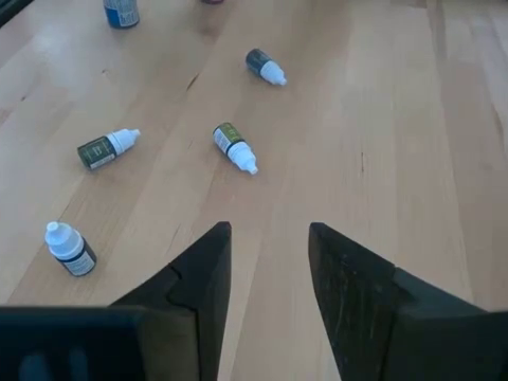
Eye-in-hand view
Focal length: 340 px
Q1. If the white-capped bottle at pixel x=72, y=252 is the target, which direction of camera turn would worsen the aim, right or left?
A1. right

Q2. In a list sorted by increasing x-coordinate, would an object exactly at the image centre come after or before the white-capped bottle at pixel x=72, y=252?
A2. after

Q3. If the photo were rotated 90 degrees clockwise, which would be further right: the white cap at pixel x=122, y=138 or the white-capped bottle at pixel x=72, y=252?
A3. the white cap

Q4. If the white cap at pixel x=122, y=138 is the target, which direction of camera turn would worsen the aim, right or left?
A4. right

